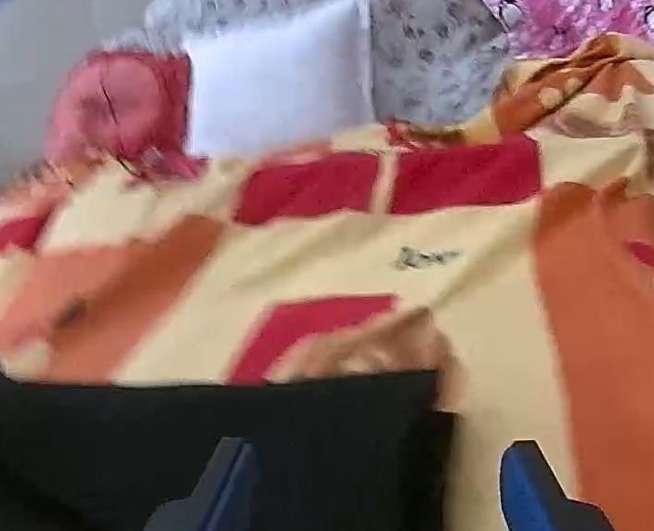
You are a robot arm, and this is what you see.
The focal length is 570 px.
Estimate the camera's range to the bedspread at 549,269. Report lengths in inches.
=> It's about 13.2 inches away.
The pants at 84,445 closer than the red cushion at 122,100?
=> yes
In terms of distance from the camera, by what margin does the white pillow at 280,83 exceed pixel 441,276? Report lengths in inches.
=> About 24.5 inches.
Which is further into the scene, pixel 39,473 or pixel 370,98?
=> I think pixel 370,98.
